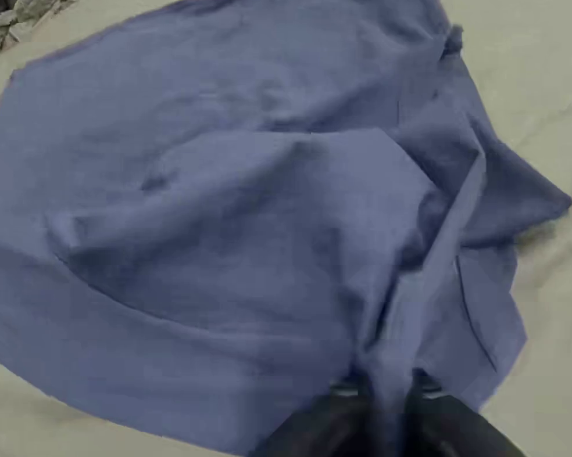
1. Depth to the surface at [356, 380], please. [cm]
9.5 cm
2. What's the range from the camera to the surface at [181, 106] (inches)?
8.3 in
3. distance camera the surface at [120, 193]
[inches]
7.2 in
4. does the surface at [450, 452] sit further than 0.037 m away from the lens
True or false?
true
